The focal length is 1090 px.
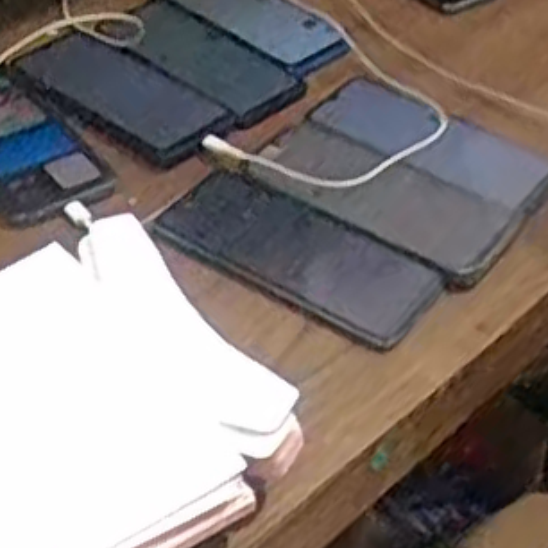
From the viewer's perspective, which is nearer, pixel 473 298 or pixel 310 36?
pixel 473 298

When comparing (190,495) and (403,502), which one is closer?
(190,495)

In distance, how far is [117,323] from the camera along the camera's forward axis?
1.804 feet

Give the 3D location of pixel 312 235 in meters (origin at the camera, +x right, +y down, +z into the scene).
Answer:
(0.022, -0.022, 0.641)

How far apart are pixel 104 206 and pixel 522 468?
1.739 ft

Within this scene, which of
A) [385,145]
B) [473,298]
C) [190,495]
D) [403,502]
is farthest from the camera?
[403,502]

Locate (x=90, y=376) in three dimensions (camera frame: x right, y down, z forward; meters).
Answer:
(-0.091, 0.051, 0.532)

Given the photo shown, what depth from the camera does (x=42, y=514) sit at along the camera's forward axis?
1.553 feet

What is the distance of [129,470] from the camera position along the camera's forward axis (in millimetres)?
492

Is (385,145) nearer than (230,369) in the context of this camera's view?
No

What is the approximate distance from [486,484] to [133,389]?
0.566 m

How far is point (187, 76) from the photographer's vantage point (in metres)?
0.747

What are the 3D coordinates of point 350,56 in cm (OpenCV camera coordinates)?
(5.3, -15.5, 78.9)

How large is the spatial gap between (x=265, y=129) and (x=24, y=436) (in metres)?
0.306

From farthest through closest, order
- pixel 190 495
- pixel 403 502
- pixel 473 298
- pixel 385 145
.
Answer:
pixel 403 502
pixel 385 145
pixel 473 298
pixel 190 495

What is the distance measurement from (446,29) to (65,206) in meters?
0.481

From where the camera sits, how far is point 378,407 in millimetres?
577

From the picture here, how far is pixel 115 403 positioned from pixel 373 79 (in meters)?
0.377

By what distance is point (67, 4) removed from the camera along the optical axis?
0.803 meters

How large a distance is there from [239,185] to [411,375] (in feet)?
0.558

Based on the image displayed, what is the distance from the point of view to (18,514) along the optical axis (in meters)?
0.476

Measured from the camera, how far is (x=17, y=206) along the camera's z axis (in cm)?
64.7

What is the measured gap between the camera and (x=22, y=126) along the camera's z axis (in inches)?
27.28
